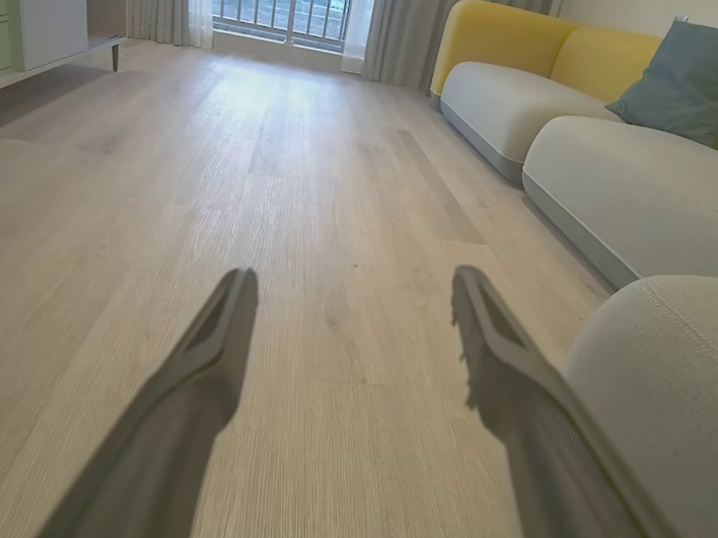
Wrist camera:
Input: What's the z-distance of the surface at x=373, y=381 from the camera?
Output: 871 mm
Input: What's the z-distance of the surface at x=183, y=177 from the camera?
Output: 1421 mm
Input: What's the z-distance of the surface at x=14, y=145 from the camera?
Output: 1392 mm
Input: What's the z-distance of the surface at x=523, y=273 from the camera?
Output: 1313 mm
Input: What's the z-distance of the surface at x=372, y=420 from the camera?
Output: 797 mm
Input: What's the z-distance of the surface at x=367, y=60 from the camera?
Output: 3412 mm
